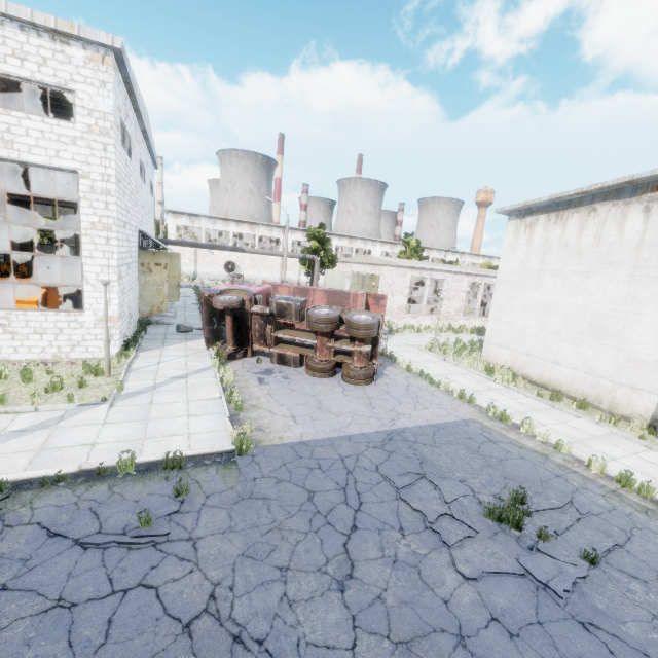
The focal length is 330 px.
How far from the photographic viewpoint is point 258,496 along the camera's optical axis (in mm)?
6457

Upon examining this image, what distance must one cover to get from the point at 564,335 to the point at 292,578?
14.5 metres

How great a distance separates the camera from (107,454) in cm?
723

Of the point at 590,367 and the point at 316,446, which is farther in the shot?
the point at 590,367

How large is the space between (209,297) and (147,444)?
321 inches

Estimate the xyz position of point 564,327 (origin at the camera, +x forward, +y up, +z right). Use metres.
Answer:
(14.12, 0.07, 10.12)

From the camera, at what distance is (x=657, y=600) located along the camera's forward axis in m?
5.09

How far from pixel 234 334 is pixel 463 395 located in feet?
32.3

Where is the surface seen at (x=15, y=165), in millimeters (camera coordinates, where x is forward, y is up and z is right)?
(11703, 5833, -11136)

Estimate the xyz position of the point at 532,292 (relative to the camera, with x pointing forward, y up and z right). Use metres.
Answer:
(15.47, 1.72, 9.55)

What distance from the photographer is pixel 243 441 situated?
25.5ft

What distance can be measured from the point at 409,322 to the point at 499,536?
73.5 ft

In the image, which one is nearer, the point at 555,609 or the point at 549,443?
the point at 555,609

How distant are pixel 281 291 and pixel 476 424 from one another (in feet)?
40.7

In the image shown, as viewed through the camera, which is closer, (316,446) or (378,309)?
(316,446)

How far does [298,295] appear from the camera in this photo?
62.0 ft

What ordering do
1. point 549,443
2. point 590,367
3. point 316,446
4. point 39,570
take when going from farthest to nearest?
1. point 590,367
2. point 549,443
3. point 316,446
4. point 39,570

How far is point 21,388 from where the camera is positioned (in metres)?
9.93

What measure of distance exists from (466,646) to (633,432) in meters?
11.2

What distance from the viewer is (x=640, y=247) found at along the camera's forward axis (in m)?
11.8

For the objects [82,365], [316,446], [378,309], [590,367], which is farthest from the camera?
[378,309]

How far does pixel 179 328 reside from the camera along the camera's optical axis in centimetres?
1775

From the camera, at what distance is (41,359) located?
12.4 meters
